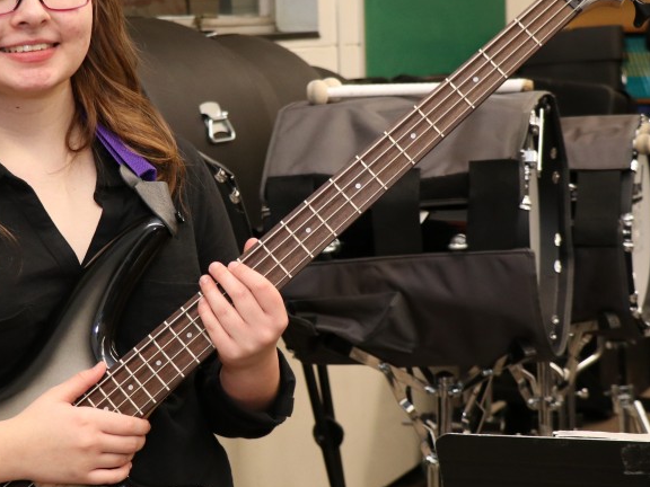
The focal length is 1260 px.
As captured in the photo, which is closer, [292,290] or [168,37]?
[292,290]

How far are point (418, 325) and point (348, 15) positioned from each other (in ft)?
7.18

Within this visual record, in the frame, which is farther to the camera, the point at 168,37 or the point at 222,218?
the point at 168,37

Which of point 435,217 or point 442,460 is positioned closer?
point 442,460

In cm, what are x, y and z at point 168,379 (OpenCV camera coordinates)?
(-18, 15, 141)

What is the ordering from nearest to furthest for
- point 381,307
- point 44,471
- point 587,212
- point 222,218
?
point 44,471, point 222,218, point 381,307, point 587,212

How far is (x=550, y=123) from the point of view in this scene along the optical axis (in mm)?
2277

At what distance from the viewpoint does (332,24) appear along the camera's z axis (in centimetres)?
411

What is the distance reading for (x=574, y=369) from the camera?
9.35 ft

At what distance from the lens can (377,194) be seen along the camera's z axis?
1584mm

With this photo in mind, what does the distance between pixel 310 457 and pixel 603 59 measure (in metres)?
2.28

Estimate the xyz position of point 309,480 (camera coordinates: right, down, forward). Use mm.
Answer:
(-46, 704, 3742)

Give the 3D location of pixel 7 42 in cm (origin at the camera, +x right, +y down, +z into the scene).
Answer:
(-34, -22, 132)

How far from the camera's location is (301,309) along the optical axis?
2.23 m

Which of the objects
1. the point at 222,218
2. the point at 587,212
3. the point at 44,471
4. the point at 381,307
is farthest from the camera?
the point at 587,212

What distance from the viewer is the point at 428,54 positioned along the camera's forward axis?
187 inches

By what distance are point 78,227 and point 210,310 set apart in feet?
0.63

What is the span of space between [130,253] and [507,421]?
3107mm

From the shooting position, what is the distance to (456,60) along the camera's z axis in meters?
5.00

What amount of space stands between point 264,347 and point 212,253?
208mm

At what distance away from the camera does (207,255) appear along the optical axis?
1.53 metres

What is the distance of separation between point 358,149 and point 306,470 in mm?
1712

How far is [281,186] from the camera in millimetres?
2244
